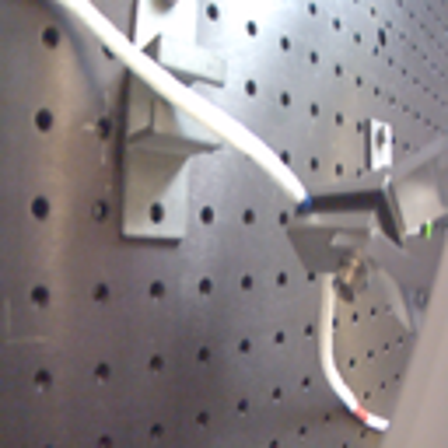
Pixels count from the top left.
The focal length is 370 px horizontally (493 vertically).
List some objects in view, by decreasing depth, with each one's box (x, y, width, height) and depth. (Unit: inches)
1. small metal plate: [368, 119, 24, 53], 9.8 in
2. gray metal bracket: [122, 0, 102, 242], 5.2 in
3. white cable: [52, 0, 260, 203], 4.6 in

